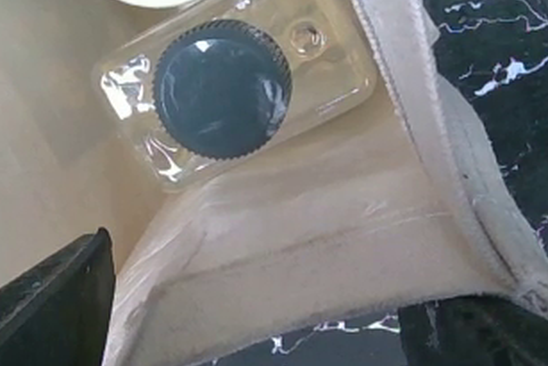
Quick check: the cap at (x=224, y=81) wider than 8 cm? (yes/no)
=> no
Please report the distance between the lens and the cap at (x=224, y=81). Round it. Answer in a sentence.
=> From the viewpoint of this photo, the cap at (x=224, y=81) is 18 cm away.
